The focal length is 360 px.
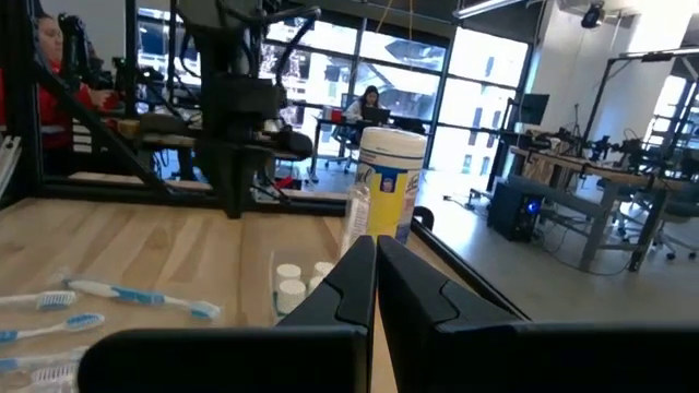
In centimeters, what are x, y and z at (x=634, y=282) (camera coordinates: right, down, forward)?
(224.2, 70.3, 275.1)

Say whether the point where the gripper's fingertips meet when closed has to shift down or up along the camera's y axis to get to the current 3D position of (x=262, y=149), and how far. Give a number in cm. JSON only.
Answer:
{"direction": "up", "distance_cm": 6.3}

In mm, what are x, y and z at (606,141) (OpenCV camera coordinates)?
(2517, -496, 3418)

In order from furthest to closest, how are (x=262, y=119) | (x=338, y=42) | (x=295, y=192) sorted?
(x=338, y=42)
(x=295, y=192)
(x=262, y=119)

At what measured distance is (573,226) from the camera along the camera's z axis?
308.1 cm

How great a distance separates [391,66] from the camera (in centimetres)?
464.4

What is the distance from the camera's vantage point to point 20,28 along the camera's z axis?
1.801ft

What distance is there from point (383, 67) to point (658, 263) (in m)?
3.591

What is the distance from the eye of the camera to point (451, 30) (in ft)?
15.146

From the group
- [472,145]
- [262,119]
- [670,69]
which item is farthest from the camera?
[472,145]

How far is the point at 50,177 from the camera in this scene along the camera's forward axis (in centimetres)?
65.8

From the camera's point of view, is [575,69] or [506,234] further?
[575,69]

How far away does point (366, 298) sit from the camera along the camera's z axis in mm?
67

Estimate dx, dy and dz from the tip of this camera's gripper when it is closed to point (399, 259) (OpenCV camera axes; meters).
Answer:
(0.002, -0.002, -0.022)

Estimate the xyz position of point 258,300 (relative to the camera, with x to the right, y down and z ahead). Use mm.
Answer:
(-109, 133, 435)

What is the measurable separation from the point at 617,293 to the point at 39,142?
3221mm

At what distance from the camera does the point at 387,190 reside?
552mm

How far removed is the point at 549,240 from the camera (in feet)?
10.450

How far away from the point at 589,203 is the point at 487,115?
2.387 meters

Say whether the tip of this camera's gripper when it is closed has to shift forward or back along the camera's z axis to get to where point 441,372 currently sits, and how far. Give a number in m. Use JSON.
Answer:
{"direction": "back", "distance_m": 0.051}

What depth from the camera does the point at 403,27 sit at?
4543mm

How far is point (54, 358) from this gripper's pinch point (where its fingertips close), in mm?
350

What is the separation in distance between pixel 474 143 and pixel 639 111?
1952mm

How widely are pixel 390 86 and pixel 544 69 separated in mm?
2008

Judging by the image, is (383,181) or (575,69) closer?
(383,181)

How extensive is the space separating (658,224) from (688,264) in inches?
34.73

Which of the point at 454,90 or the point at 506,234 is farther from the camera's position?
the point at 454,90
